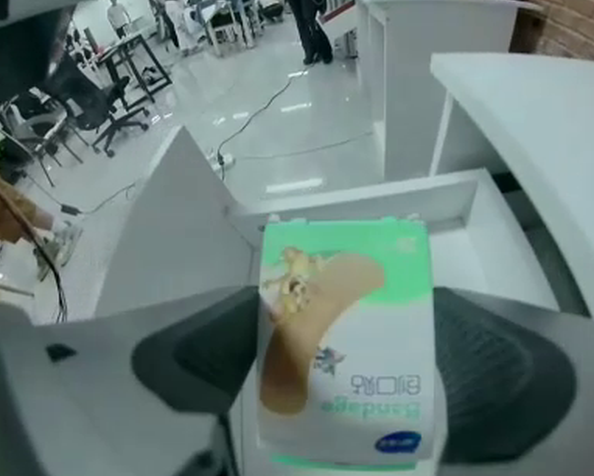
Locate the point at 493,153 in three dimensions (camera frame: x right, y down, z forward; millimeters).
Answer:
(219, -84, 194)

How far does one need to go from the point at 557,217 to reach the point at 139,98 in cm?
345.2

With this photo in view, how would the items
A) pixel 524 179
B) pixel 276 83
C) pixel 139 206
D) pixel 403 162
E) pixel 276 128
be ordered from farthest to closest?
pixel 276 83, pixel 276 128, pixel 403 162, pixel 139 206, pixel 524 179

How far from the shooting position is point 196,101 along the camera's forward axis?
1947 mm

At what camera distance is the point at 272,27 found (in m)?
3.032

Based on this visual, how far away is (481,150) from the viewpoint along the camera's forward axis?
192 millimetres

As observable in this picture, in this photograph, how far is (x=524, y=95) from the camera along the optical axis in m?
0.083

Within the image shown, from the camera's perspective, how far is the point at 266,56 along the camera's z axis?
2.220 meters

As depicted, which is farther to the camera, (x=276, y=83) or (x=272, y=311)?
(x=276, y=83)

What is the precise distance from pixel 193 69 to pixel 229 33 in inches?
31.71

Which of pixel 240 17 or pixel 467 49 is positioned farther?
pixel 240 17

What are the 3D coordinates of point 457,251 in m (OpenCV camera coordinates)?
(0.192, 0.025, 0.249)

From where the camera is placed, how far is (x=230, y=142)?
1.451m

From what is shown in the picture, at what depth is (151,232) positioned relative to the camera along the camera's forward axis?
0.168 meters

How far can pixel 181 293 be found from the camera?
0.651ft

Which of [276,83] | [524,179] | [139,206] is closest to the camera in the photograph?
[524,179]

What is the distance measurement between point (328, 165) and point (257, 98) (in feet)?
3.431

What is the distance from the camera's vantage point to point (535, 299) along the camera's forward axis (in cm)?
14.5

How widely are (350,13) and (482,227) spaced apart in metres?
1.486

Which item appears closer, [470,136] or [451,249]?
[470,136]

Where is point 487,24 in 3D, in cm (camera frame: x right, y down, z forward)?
(56.1, -61.4, 36.3)

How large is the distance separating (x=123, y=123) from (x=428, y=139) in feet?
8.670

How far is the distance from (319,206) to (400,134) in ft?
2.522
